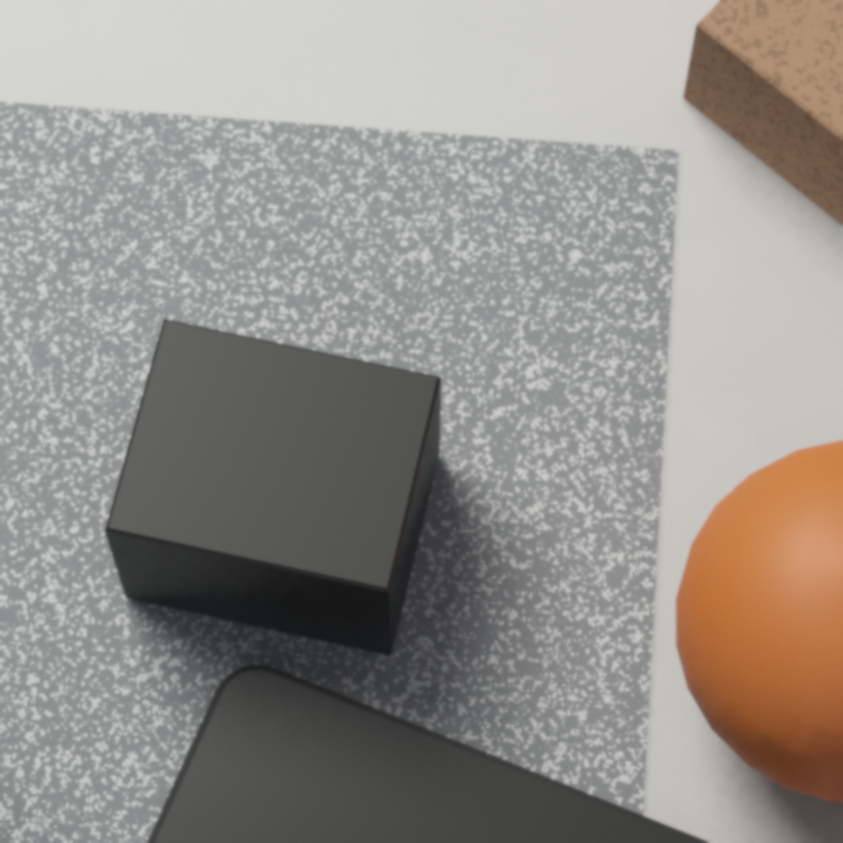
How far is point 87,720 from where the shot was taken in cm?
70.3

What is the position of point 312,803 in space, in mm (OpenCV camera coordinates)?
(-25, 89, 688)

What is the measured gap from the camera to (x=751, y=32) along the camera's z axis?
0.723 metres

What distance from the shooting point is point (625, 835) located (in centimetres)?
68.5

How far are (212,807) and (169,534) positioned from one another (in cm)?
6.9

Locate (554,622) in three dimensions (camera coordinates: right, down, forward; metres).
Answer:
(0.032, 0.049, 0.712)

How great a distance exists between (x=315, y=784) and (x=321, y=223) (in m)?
0.148

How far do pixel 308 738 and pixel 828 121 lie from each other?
194mm

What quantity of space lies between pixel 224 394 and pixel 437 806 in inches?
4.27

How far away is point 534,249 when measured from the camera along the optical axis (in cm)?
74.7

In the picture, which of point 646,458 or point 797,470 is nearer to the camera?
point 797,470

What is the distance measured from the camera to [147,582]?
2.284 ft

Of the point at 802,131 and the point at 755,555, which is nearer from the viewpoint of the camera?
the point at 755,555

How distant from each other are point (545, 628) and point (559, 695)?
17 mm

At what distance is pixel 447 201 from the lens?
2.467 feet

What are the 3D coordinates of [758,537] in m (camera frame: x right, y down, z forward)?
(0.074, 0.026, 0.648)

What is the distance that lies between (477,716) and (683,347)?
0.109 meters

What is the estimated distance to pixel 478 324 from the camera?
0.740 metres

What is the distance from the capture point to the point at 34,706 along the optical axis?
70.5 cm

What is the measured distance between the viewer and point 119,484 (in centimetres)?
66.9
